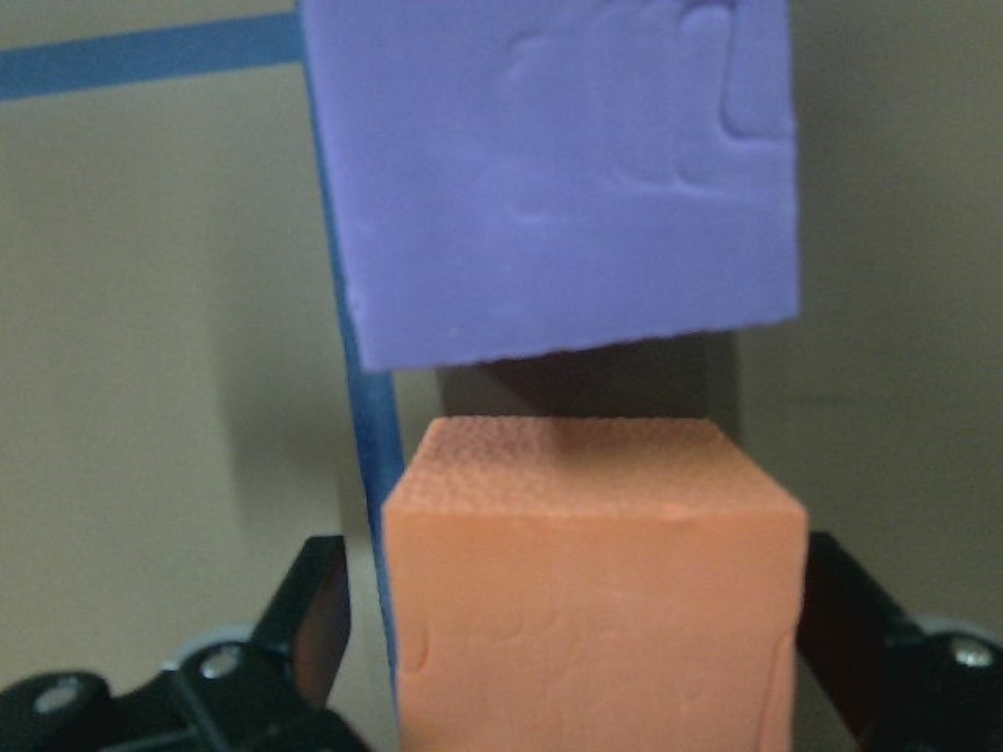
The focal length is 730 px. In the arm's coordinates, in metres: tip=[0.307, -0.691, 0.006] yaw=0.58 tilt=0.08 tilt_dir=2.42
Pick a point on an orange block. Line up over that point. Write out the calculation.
Orange block: at (597, 594)
Spot straight below the gripper: (567, 551)
Offset right in the image ~ 0.003 m
Offset up in the image ~ 0.014 m (as if seen from straight overhead; perspective puts the point's pixel below the landing spot)
Image right, in the arm's axes = (cos(yaw), sin(yaw)) = (cos(0.58), sin(0.58)) = (0.836, 0.548)
Image up, in the arm's axes = (-sin(yaw), cos(yaw)) = (-0.548, 0.836)
Move = offset right * image right + offset up * image up = 0.003 * (0.836, 0.548) + 0.014 * (-0.548, 0.836) = (-0.005, 0.013) m
Target = tip + move = (0.307, -0.691) + (-0.005, 0.013) = (0.302, -0.678) m
Length of the move = sqrt((-0.005)**2 + 0.013**2) = 0.014 m
Lined up to begin with (within 0.02 m)? 0.014 < 0.02, so yes
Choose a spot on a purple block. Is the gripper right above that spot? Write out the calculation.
Purple block: at (564, 174)
Spot straight below the gripper: (567, 551)
Offset right in the image ~ -0.001 m
Offset up in the image ~ 0.073 m
Image right, in the arm's axes = (cos(yaw), sin(yaw)) = (cos(0.58), sin(0.58)) = (0.836, 0.548)
Image up, in the arm's axes = (-sin(yaw), cos(yaw)) = (-0.548, 0.836)
Move = offset right * image right + offset up * image up = -0.001 * (0.836, 0.548) + 0.073 * (-0.548, 0.836) = (-0.041, 0.060) m
Target = tip + move = (0.307, -0.691) + (-0.041, 0.060) = (0.266, -0.631) m
Length of the move = sqrt((-0.041)**2 + 0.060**2) = 0.073 m
Lined up (within 0.02 m)? 0.073 >= 0.02, so no
